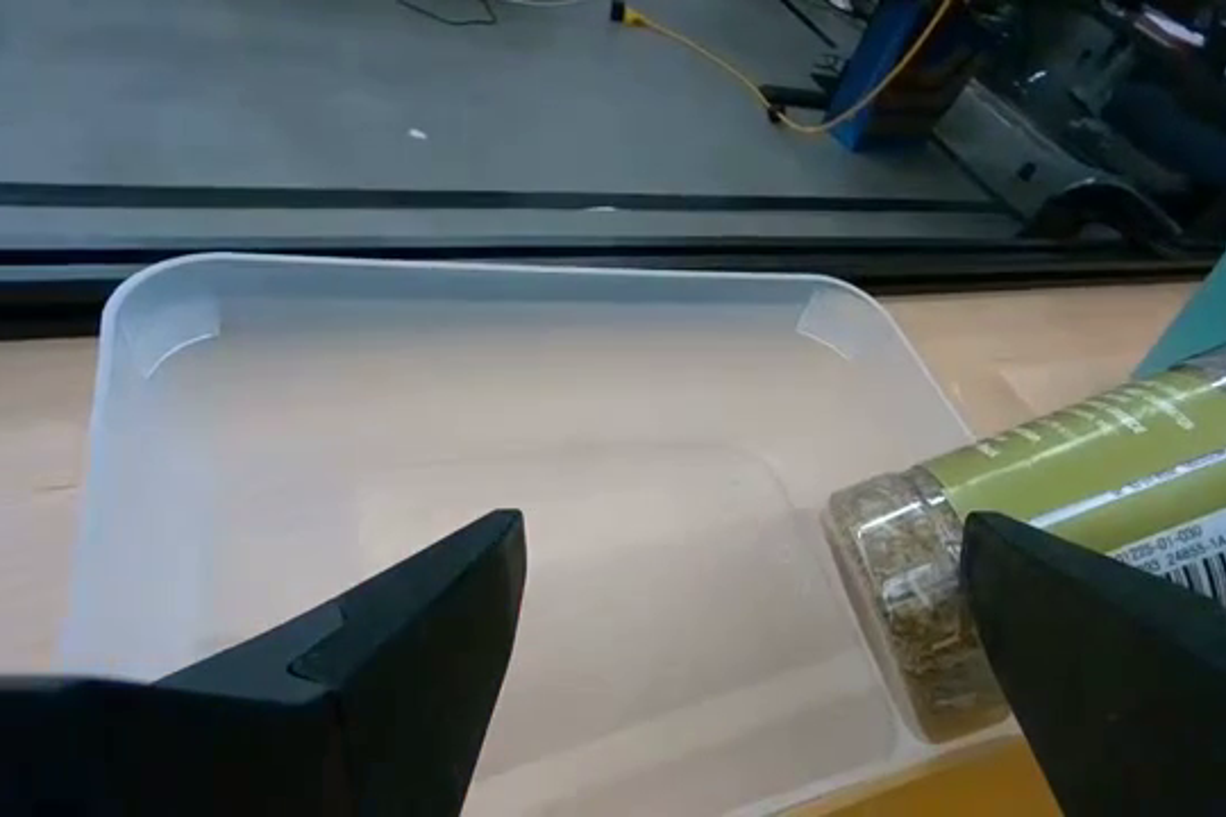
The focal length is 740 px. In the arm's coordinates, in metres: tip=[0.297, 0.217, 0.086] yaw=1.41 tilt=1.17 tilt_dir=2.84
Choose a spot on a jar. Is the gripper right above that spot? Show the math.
Jar: pixel (1202, 473)
Going straight down, the gripper lands at: (571, 770)
Error right in the image ~ 0.068 m
Error up in the image ~ 0.010 m
Image right, in the arm's axes = (cos(yaw), sin(yaw)) = (cos(1.41), sin(1.41)) = (0.160, 0.987)
Image up, in the arm's axes = (-sin(yaw), cos(yaw)) = (-0.987, 0.160)
Move = error right * image right + error up * image up = 0.068 * (0.160, 0.987) + 0.010 * (-0.987, 0.160) = (0.001, 0.069) m
Goal = tip + move = (0.297, 0.217) + (0.001, 0.069) = (0.298, 0.286) m
Distance to move = sqrt(0.001**2 + 0.069**2) = 0.069 m
Lined up (within 0.02 m)? 0.069 >= 0.02, so no
